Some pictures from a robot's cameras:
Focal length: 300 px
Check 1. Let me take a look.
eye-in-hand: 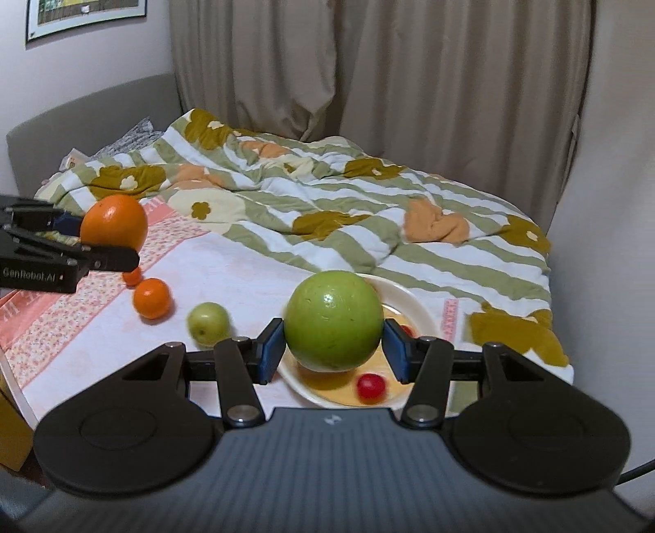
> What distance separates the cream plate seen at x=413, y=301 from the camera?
389 millimeters
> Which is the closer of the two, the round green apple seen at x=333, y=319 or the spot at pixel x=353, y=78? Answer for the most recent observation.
the round green apple seen at x=333, y=319
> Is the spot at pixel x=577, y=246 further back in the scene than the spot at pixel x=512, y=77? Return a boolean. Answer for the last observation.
false
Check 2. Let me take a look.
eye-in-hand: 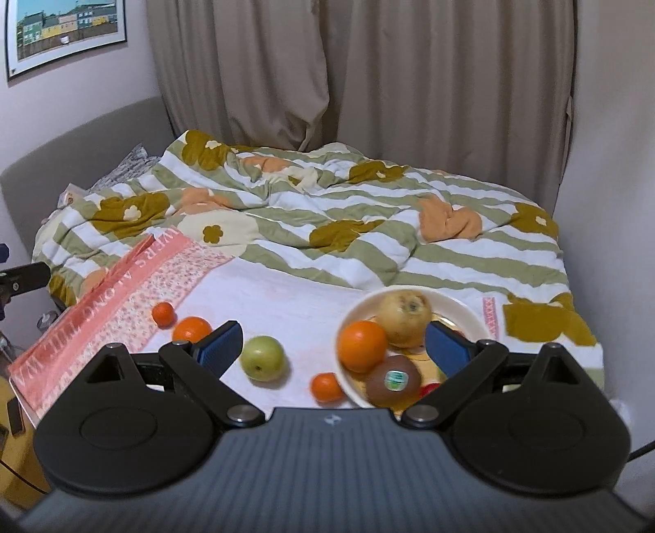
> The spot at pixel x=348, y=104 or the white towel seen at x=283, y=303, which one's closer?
the white towel seen at x=283, y=303
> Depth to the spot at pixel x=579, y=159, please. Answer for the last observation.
852 millimeters
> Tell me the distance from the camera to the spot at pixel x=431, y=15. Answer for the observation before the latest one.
949 millimeters
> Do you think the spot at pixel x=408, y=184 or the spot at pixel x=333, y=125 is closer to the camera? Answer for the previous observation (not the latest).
the spot at pixel x=408, y=184
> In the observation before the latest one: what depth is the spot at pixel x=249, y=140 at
1180 millimeters
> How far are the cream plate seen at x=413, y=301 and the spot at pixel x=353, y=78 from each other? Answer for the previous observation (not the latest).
1205 millimeters
